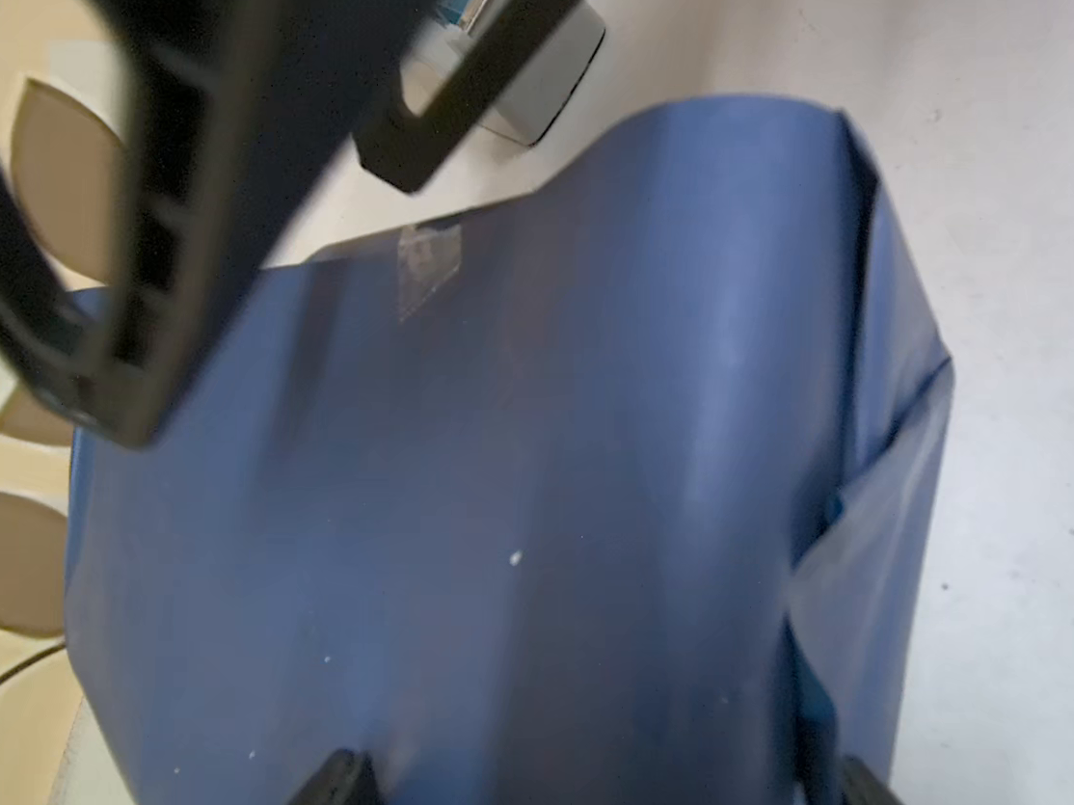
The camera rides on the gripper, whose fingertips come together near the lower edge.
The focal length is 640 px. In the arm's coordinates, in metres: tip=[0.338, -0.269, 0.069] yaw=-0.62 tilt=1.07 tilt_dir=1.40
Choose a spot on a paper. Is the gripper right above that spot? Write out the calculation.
Paper: pixel (531, 506)
Where the gripper would land: (595, 802)
Error right in the picture ≈ 0.002 m
Error up in the picture ≈ 0.037 m
Picture right, in the arm's axes = (cos(yaw), sin(yaw)) = (cos(-0.62), sin(-0.62)) = (0.814, -0.581)
Picture up, in the arm's axes = (-sin(yaw), cos(yaw)) = (0.581, 0.814)
Move = error right × picture right + error up × picture up = 0.002 × (0.814, -0.581) + 0.037 × (0.581, 0.814) = (0.023, 0.029) m
Target = tip + move = (0.338, -0.269) + (0.023, 0.029) = (0.361, -0.240) m
Distance to move = √(0.023² + 0.029²) = 0.037 m
Lined up (within 0.02 m)? 0.037 ≥ 0.02, so no
